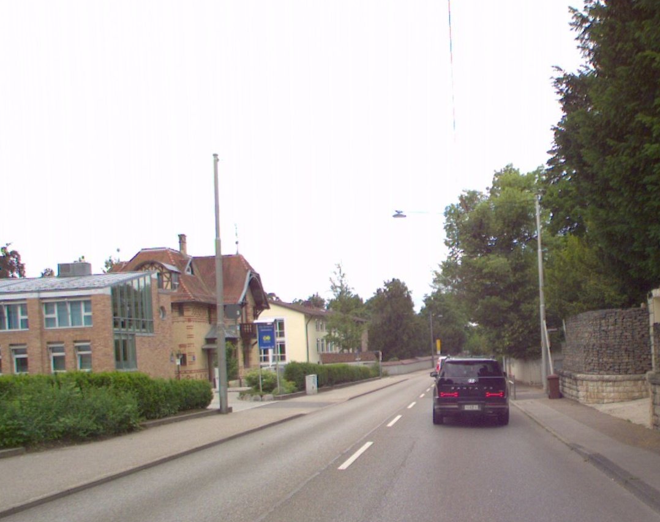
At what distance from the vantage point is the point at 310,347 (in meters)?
77.5

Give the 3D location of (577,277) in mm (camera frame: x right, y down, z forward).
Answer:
(9258, 562, 21114)

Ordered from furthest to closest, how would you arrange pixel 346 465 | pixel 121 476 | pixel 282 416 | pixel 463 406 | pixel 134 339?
1. pixel 134 339
2. pixel 282 416
3. pixel 463 406
4. pixel 121 476
5. pixel 346 465

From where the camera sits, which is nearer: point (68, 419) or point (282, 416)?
point (68, 419)

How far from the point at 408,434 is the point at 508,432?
2279mm

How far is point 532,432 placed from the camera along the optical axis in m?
12.1

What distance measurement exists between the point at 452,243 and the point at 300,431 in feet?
71.1

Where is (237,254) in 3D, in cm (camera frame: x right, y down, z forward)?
(-711, -23, 5197)

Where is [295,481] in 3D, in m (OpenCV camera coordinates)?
(-0.43, 2.83, 7.62)

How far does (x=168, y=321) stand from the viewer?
41.5 meters

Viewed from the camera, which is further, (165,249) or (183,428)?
(165,249)

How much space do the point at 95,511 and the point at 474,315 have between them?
1223 inches

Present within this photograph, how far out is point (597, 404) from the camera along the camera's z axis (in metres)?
16.6

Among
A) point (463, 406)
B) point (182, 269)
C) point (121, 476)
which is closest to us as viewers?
point (121, 476)

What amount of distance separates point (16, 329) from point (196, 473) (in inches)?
1206

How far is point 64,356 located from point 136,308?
7519 millimetres

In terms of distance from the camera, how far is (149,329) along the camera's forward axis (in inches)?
1544

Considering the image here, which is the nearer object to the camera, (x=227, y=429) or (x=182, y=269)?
(x=227, y=429)

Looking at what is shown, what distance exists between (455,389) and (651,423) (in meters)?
4.33

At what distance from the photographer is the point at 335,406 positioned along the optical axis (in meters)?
24.2

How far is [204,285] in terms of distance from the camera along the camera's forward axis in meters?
50.5

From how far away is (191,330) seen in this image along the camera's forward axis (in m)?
44.6

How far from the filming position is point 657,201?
6.78 meters
